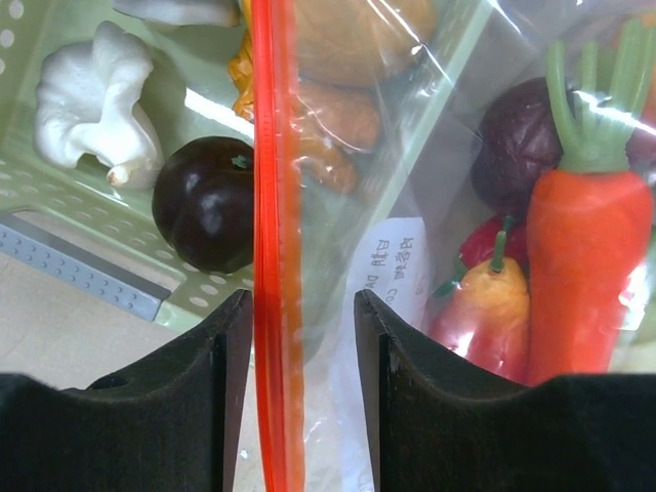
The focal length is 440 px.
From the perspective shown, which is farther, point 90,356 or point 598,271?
point 90,356

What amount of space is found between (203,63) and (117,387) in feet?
0.681

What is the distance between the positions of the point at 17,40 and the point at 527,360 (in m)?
0.288

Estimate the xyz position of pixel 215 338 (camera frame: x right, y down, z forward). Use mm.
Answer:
(-25, 21, 97)

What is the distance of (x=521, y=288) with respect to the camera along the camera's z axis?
0.185m

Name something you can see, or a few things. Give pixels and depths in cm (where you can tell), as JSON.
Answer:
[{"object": "orange carrot", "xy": [586, 241], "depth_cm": 16.3}, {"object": "red chili", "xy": [485, 241]}]

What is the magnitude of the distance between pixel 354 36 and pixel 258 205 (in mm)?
96

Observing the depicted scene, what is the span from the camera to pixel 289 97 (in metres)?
0.132

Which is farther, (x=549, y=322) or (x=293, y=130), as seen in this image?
(x=549, y=322)

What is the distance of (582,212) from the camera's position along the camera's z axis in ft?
0.531

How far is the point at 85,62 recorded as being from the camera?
0.215 meters

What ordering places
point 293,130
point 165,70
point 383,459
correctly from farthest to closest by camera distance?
1. point 165,70
2. point 293,130
3. point 383,459

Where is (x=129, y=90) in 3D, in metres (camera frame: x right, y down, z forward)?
(-0.091, -0.071, 0.198)

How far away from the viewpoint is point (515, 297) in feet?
0.607

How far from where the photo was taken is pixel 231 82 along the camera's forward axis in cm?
23.5

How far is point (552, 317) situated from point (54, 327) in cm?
27.0

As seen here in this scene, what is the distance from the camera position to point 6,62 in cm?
21.7

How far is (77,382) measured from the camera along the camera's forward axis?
0.268 meters
